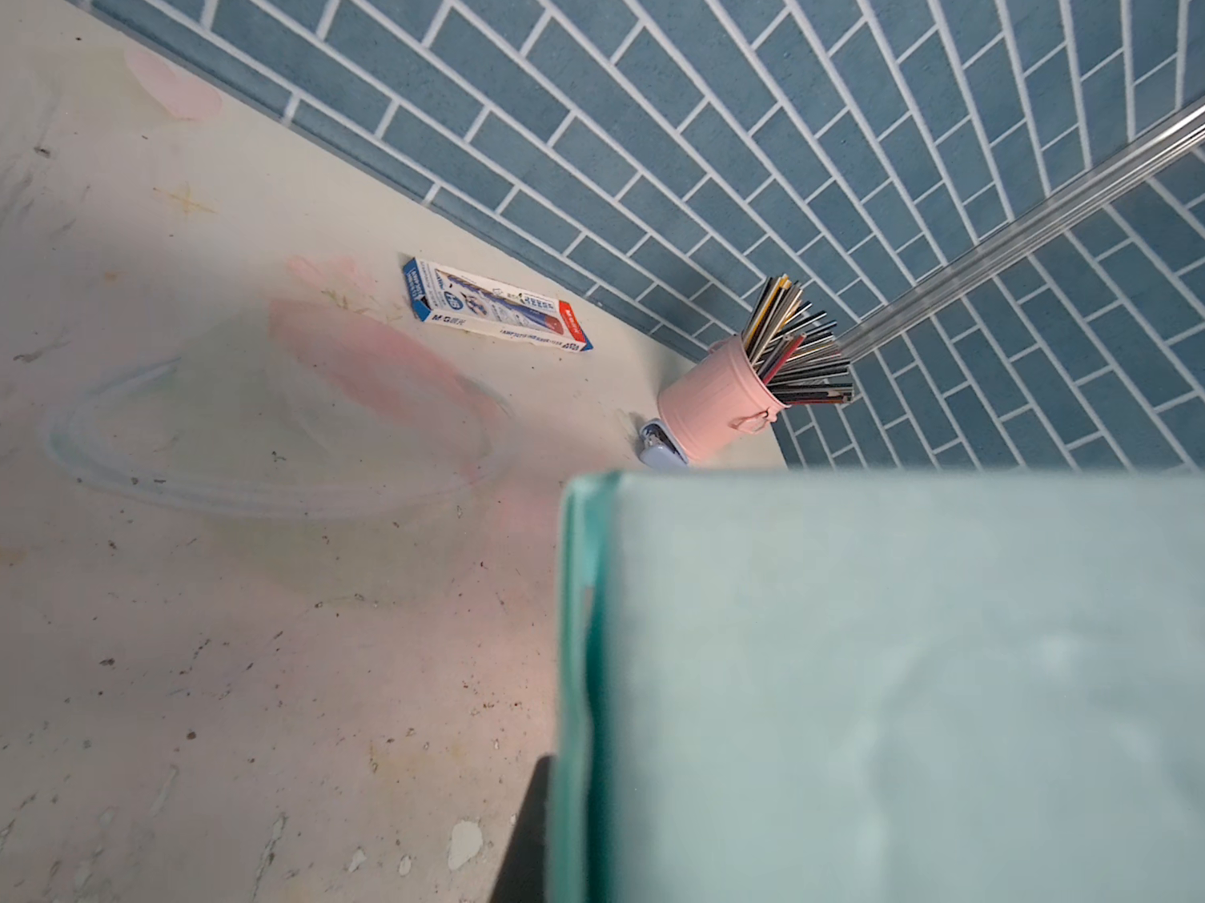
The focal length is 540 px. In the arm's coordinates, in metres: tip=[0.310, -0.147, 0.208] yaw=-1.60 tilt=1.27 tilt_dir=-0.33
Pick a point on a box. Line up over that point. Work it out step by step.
Box: pixel (478, 304)
Where the gripper would land: (216, 871)
Gap right in the picture ≈ 0.056 m
Gap up in the picture ≈ 0.365 m
Picture right, in the arm's axes = (cos(yaw), sin(yaw)) = (cos(-1.60), sin(-1.60)) = (-0.029, -1.000)
Picture up, in the arm's axes = (-sin(yaw), cos(yaw)) = (1.000, -0.029)
Move = gap right · picture right + gap up · picture up = 0.056 · (-0.029, -1.000) + 0.365 · (1.000, -0.029) = (0.363, -0.067) m
Goal = tip + move = (0.310, -0.147) + (0.363, -0.067) = (0.673, -0.214) m
Length of the move = √(0.363² + (-0.067)²) = 0.369 m
Lined up to begin with (within 0.02 m)? 0.369 ≥ 0.02, so no
